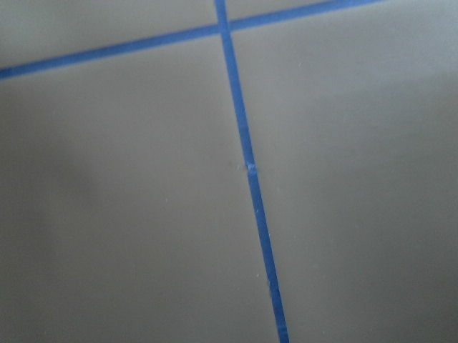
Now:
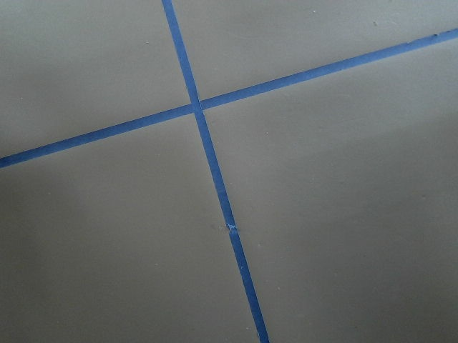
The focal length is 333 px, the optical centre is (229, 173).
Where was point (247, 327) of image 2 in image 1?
[257, 274]
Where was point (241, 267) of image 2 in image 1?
[257, 210]
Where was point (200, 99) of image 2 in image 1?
[229, 19]
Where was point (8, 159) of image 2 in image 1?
[10, 70]
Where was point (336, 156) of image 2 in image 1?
[374, 97]
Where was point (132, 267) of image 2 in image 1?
[139, 200]
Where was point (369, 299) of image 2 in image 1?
[391, 257]
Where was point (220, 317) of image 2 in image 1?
[230, 261]
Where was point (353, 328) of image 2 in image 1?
[370, 285]
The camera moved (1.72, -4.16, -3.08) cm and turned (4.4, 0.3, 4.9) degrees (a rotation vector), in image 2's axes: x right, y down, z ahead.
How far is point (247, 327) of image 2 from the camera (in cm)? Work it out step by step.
In image 1: (257, 274)
Lens distortion: small
Corrected for the turn = (257, 274) rotated by (-4.4, -0.3, -4.9) degrees = (266, 300)
Disparity in y = 300 - 327 = -27 px
Pixels from centre = 300 - 173 = 127 px
Depth = (focal length · move down - pixels from centre · move ahead) / disparity = (333 · (-4.16) - 127 · (-3.08)) / (-27) = (-1385.28 - (-391.16)) / (-27) = -994.12 / (-27) = 36.8 cm
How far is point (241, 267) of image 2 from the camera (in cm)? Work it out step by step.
In image 1: (257, 210)
Lens distortion: small
Corrected for the turn = (257, 210) rotated by (-4.4, -0.3, -4.9) degrees = (260, 234)
Disparity in y = 234 - 267 = -33 px
Pixels from centre = 234 - 173 = 61 px
Depth = (focal length · move down - pixels from centre · move ahead) / disparity = (333 · (-4.16) - 61 · (-3.08)) / (-33) = (-1385.28 - (-187.88)) / (-33) = -1197.4 / (-33) = 36.3 cm
